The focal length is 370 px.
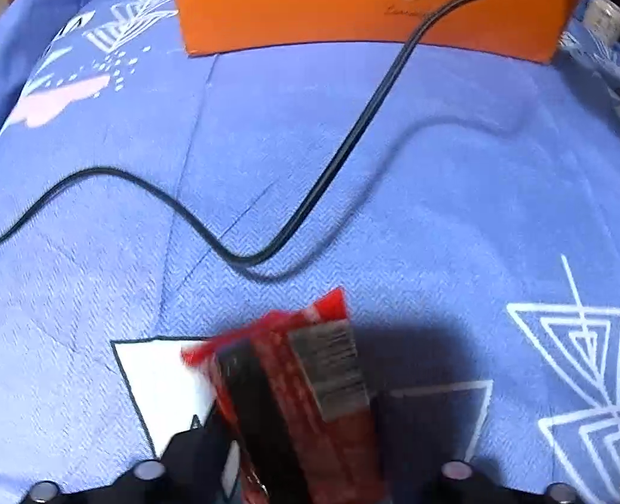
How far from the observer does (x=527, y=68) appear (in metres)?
0.266

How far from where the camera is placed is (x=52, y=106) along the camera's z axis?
21.0cm

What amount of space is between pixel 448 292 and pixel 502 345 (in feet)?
0.107

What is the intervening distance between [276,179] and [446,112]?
12.1 centimetres

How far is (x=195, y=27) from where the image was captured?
0.208 meters

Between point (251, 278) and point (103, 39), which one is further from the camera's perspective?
point (103, 39)

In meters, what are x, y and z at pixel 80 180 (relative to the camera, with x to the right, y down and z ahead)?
(-0.124, -0.044, 0.172)

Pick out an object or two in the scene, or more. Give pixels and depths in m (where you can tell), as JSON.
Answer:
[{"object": "black cable", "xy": [337, 156]}, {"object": "red snack packet", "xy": [301, 425], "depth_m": 0.094}, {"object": "blue patterned cloth", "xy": [486, 187], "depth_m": 0.180}]

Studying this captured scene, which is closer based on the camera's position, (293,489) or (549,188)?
(293,489)

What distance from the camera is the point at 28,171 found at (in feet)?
0.581

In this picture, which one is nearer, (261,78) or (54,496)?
(54,496)

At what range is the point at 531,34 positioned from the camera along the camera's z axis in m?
0.247

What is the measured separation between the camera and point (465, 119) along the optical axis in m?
0.208

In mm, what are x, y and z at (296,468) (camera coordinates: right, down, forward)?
(-4, 60, 90)

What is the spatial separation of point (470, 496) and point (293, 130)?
0.180m

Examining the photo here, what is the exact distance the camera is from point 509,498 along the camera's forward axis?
6.0cm

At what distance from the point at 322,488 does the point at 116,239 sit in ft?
0.444

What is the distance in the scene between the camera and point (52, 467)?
100 millimetres
